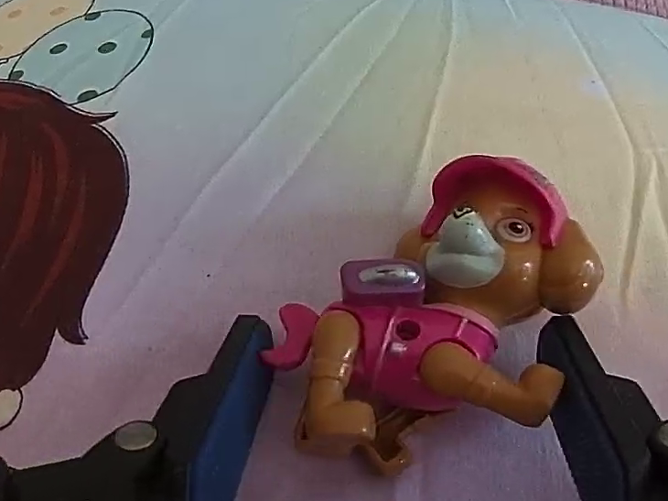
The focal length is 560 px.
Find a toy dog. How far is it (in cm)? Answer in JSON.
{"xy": [400, 353], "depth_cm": 10.4}
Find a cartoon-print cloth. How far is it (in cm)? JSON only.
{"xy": [120, 155], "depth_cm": 15.5}
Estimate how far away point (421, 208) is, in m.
0.156
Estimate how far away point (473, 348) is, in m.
0.107
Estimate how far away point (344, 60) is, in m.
0.195
